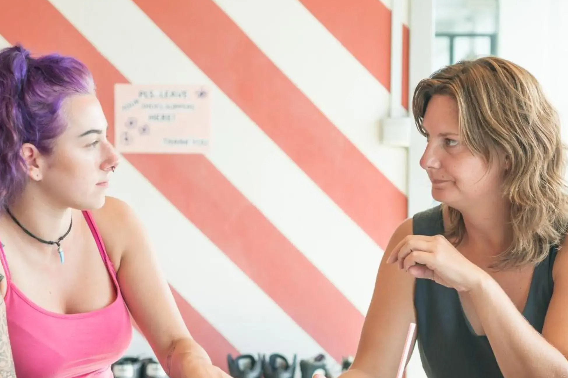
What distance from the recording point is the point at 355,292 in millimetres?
3080

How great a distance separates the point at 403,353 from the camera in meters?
1.67

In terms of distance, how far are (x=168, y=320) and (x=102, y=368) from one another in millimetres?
195

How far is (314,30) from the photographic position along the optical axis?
3052 millimetres

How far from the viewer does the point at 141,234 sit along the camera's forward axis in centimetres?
194

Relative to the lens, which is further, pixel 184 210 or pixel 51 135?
pixel 184 210

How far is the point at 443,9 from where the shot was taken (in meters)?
3.10

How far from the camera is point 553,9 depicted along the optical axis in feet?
10.3

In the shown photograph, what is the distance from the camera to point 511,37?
3.14 m

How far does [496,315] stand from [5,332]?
92 centimetres

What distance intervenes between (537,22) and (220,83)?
1179mm

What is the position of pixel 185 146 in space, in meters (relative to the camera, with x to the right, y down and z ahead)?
(-0.35, -0.15, 3.06)

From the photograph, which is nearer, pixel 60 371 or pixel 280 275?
pixel 60 371

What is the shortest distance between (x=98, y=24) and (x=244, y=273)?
3.37ft

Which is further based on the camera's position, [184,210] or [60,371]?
[184,210]

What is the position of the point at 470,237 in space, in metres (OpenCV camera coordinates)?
(0.42, 0.11, 1.92)

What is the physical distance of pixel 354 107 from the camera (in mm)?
3056

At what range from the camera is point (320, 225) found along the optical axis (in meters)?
3.08

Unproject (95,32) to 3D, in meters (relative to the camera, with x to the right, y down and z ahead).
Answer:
(-0.67, -0.55, 3.05)

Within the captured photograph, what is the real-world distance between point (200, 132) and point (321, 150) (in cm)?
44

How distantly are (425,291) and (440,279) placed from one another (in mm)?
214
